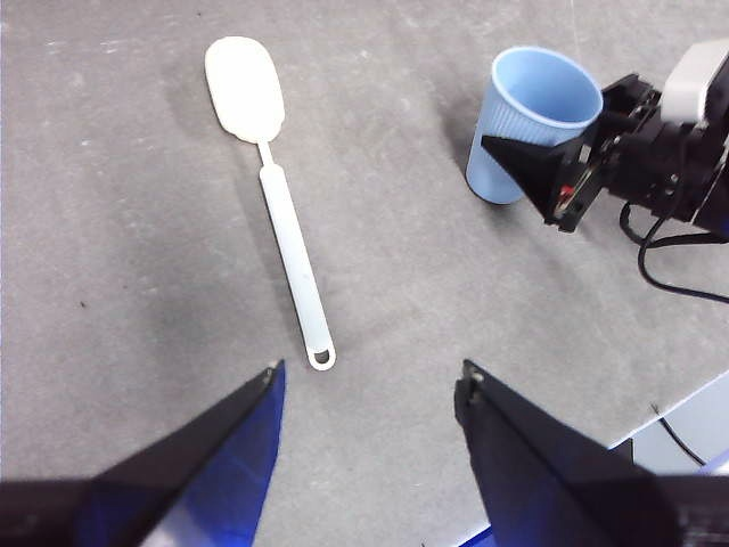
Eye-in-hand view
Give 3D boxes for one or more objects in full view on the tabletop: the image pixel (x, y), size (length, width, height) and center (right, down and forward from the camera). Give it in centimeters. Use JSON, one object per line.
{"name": "white spatula", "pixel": [243, 81], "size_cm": [26.4, 5.1, 5.3], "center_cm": [-6.3, -6.1, 39.8]}

